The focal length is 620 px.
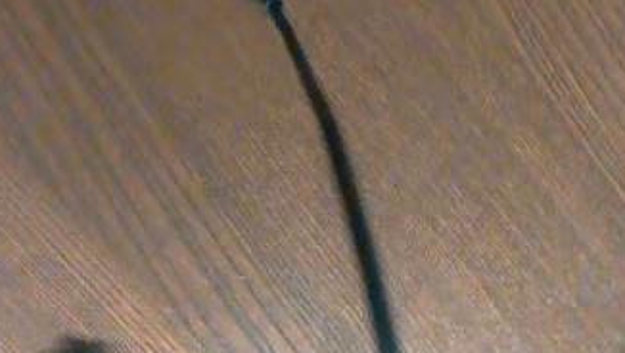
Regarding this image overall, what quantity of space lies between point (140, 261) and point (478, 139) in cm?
14.0

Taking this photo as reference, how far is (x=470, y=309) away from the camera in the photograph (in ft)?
0.84

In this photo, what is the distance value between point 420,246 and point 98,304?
0.13m

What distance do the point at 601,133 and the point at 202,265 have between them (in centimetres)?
17.1

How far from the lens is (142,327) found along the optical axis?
25.0 cm

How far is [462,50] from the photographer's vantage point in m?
0.24

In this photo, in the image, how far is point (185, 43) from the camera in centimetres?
23.5

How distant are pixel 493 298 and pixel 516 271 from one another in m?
0.01

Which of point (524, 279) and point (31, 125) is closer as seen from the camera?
point (31, 125)

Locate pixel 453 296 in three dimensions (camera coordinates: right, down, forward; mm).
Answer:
(59, 50, 256)

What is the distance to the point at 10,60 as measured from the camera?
23.3cm

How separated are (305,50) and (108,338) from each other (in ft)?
0.44

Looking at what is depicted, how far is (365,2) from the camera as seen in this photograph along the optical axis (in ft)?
0.78

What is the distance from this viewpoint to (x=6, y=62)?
23.3cm

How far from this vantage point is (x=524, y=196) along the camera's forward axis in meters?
0.25

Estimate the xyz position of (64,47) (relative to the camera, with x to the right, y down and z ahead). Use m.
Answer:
(-0.088, -0.046, 0.233)

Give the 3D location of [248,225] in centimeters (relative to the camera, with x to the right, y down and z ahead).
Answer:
(-2.4, 1.9, 24.7)

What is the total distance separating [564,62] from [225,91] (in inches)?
5.37

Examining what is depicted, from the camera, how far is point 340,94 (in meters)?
0.24
